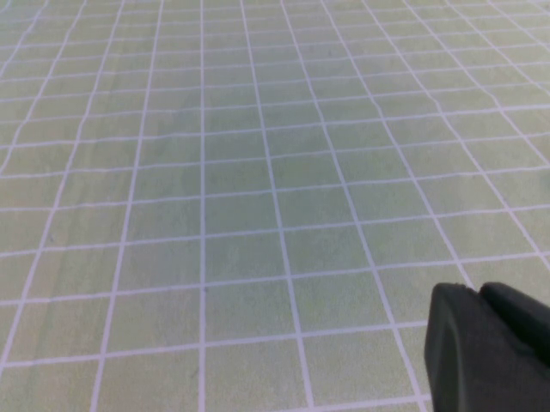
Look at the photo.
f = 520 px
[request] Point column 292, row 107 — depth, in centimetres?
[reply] Roughly 47.1 cm.
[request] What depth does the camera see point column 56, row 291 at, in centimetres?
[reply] Roughly 31.2 cm.
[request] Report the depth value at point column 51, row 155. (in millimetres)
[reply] Roughly 426 mm.
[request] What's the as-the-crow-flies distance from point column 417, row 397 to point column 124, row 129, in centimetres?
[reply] Roughly 32.7 cm.
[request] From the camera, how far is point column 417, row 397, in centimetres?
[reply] Roughly 25.2 cm.
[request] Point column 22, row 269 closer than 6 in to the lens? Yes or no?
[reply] No.
